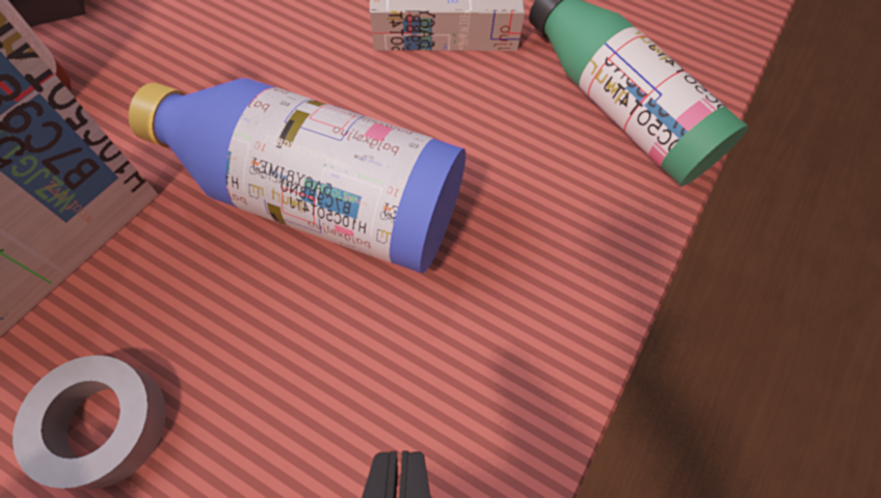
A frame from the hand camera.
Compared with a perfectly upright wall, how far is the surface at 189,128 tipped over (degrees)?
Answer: Around 48°.
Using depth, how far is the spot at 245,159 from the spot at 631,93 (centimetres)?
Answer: Around 19.9 cm.
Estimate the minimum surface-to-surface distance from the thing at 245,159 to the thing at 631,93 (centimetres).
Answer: Around 9.3 cm.
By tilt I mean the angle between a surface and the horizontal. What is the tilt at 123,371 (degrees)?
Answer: Around 1°.
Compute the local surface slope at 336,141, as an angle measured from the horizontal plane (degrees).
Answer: Around 2°.
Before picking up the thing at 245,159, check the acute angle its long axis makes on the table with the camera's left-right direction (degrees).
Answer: Around 21°.
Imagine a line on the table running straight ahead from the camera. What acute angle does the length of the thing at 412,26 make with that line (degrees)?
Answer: Around 86°.
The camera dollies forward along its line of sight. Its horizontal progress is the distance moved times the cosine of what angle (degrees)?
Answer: Around 65°.
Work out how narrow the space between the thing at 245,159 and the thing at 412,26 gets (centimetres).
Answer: Around 7.7 cm.
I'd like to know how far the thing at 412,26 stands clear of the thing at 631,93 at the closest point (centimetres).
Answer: Around 0.5 cm.
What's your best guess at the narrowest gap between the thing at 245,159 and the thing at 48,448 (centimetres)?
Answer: Around 8.4 cm.
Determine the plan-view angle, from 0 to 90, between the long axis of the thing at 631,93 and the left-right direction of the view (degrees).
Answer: Around 54°.
